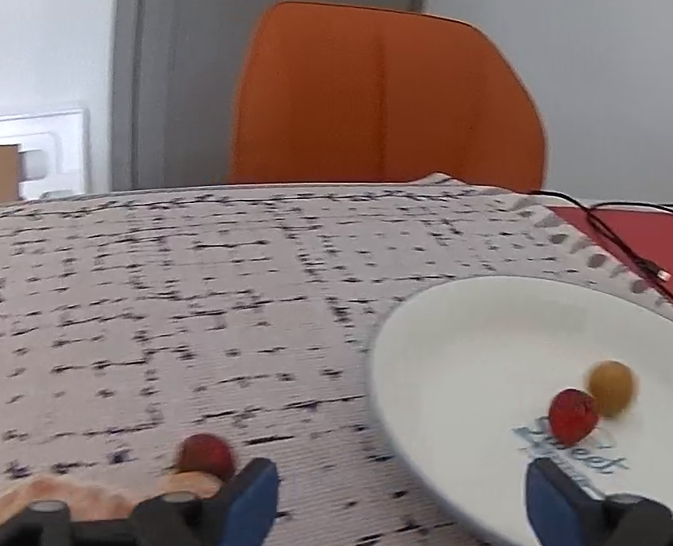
Depth of pixel column 73, row 147 from the viewer? 1.53 metres
How far away does pixel column 660, row 404 sit from the point where this was shot? 0.28 metres
How far off is pixel column 362, row 527 from whoever took this picture? 0.21 metres
quick q: pixel column 175, row 40 under 1 metre from the cam? no
Quick one: depth of pixel column 157, row 21? 1.46 metres
